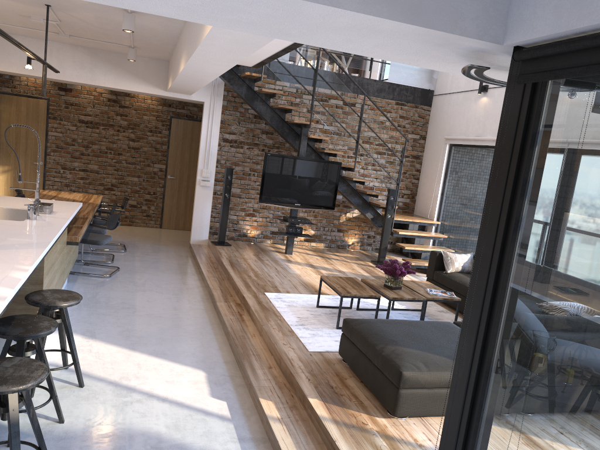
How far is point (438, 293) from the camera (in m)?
5.321
